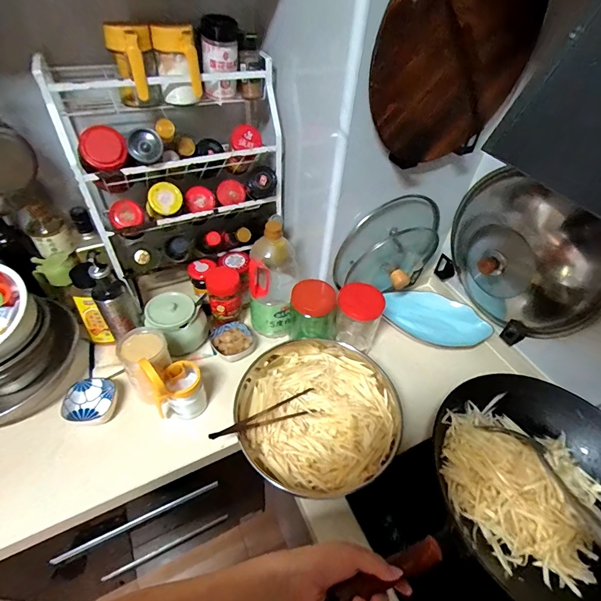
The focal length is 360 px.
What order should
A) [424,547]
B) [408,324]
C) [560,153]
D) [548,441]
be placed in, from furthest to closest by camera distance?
1. [408,324]
2. [560,153]
3. [548,441]
4. [424,547]

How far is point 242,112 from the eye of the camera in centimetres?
86.6

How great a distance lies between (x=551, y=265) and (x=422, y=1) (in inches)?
20.75

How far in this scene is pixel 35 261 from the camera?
750 mm

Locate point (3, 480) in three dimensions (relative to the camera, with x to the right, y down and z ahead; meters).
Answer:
(-0.509, 0.309, 0.610)

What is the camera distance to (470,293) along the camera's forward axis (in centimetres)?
88.3

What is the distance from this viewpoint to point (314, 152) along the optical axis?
30.98 inches

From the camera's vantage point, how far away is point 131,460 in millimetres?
649

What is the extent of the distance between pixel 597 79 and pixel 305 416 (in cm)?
79.2

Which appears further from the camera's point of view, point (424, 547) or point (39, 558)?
point (39, 558)

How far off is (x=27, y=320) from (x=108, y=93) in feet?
1.441

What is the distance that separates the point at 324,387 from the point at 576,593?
45.6 cm

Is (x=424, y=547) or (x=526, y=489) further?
(x=526, y=489)

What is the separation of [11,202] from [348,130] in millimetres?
611

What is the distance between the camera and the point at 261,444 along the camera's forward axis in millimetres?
675

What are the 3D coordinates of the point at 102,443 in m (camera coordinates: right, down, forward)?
(-0.368, 0.265, 0.661)

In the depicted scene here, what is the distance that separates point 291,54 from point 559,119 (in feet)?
1.697

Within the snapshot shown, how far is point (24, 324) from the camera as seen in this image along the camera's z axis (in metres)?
0.659

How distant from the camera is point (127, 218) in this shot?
73.5 cm

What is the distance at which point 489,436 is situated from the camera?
1.853 feet

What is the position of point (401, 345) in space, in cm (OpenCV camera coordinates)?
(25.1, 11.1, 88.2)

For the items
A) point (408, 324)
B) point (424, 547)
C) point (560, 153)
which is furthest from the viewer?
point (408, 324)

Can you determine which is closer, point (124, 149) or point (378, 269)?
point (124, 149)
